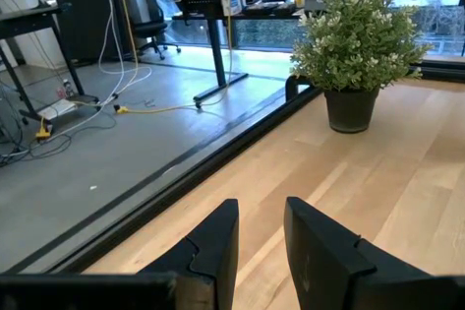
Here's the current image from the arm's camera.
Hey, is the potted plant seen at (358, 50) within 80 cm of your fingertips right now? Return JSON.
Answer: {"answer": true}
